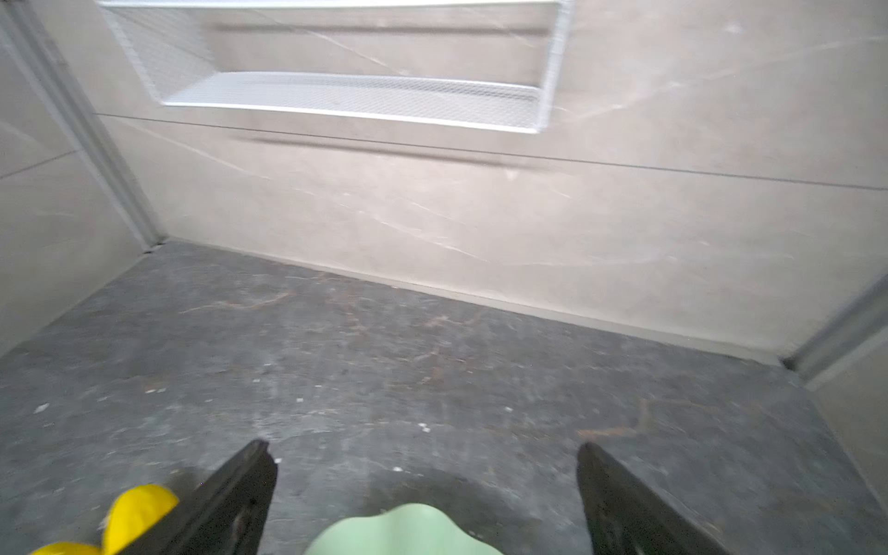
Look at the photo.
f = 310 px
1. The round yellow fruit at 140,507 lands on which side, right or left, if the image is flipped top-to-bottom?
left
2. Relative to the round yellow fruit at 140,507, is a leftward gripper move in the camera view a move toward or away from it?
toward
